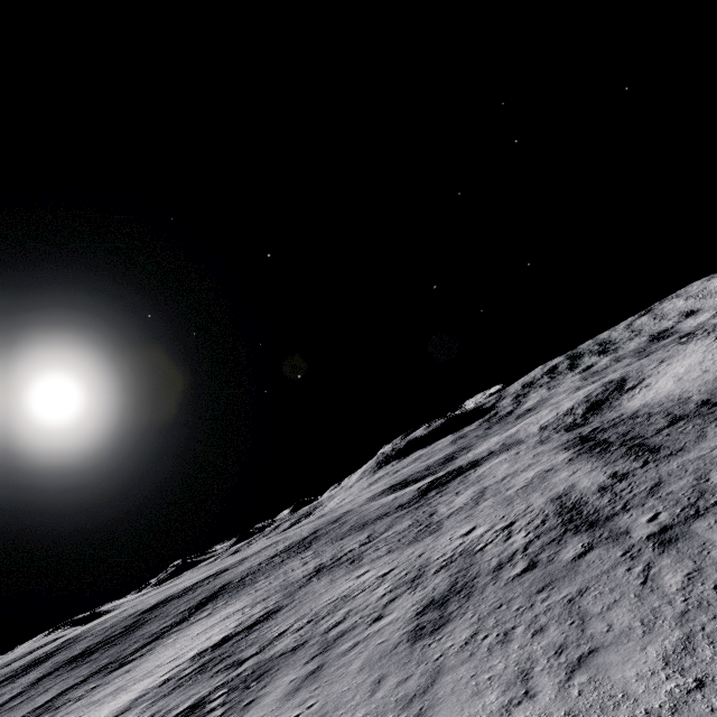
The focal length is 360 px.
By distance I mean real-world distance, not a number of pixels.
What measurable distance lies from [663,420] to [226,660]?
3201 cm

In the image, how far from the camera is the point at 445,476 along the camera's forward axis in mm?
48625

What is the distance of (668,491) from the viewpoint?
47.3 feet

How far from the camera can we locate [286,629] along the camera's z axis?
67.8ft

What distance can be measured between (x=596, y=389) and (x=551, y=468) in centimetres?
3624

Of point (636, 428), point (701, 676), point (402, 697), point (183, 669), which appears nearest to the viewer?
point (701, 676)

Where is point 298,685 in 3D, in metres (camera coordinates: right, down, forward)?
(-2.23, 12.13, 13.32)

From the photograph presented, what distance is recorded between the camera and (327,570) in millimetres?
29703

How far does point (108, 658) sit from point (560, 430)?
54.8 metres

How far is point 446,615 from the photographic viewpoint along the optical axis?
1310 centimetres

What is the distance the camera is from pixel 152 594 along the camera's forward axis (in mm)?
71062

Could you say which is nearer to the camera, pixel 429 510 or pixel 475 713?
pixel 475 713

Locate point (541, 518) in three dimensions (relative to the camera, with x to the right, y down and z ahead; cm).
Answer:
(932, 812, 1823)

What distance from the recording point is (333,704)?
35.9ft

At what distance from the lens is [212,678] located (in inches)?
731

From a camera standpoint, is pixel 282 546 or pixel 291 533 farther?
pixel 291 533

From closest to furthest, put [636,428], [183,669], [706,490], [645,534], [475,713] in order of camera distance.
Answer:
[475,713], [645,534], [706,490], [183,669], [636,428]

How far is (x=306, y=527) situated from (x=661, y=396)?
6126 cm

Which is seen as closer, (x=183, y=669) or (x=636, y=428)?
(x=183, y=669)

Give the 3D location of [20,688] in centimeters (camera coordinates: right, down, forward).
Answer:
(-3760, 3673, 3991)

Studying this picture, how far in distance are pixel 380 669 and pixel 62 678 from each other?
45.3m

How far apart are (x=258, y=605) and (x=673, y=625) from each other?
30158 mm

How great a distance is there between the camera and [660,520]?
12.5 m
